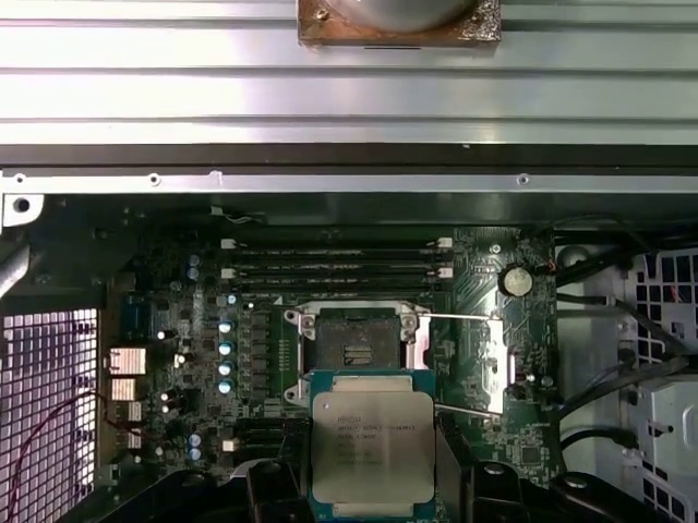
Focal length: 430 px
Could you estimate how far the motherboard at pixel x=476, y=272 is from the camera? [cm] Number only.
31.0
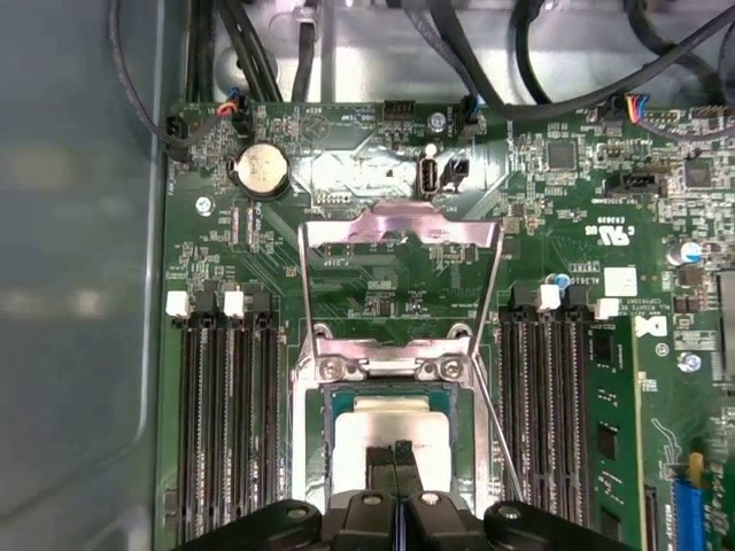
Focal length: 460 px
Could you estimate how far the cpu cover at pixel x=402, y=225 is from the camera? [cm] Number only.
12.9
